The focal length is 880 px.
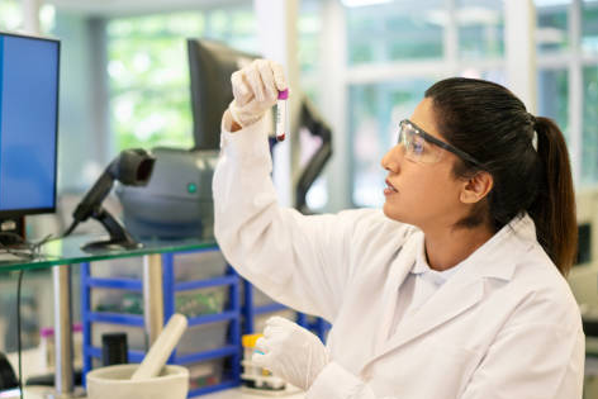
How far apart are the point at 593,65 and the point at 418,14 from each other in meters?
1.73

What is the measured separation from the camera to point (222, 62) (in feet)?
7.46

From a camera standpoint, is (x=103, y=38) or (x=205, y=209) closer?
(x=205, y=209)

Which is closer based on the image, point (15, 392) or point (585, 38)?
point (15, 392)

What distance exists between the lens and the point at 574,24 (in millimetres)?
7543

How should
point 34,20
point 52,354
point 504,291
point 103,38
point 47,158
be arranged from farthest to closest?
point 103,38, point 34,20, point 52,354, point 47,158, point 504,291

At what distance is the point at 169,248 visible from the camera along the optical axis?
6.37 ft

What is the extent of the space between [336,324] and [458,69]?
22.1 feet

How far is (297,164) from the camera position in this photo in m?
2.53

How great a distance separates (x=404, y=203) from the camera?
1.58 meters

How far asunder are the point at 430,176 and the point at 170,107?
853 centimetres

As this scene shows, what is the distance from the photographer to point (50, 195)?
1.85m

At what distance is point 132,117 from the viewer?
10.2 meters

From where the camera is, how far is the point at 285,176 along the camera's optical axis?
8.15 feet

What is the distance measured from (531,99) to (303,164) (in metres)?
1.04

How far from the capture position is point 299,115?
2.61m

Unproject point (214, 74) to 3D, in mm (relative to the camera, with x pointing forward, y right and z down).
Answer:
(2248, -216, -322)

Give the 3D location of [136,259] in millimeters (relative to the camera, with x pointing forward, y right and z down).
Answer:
(2015, -376, 137)

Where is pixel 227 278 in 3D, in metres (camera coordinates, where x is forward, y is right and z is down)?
(2.09, -0.17, 0.19)

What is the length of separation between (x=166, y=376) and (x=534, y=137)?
2.75 feet

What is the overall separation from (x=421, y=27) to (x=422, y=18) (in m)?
0.09

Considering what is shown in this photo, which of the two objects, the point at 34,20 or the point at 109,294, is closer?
the point at 109,294

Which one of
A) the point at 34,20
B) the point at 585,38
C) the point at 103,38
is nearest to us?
the point at 34,20
